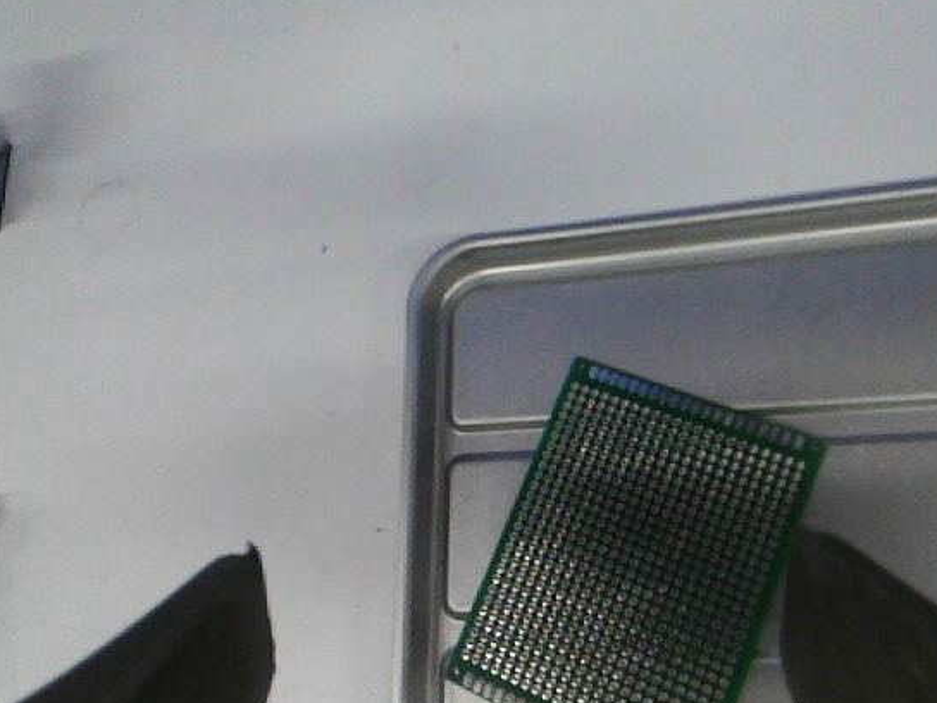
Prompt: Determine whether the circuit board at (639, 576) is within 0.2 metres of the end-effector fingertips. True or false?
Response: true

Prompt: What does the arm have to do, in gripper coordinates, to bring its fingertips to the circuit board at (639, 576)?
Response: right by 0.026 metres; down by 0.038 metres; forward by 0.064 metres

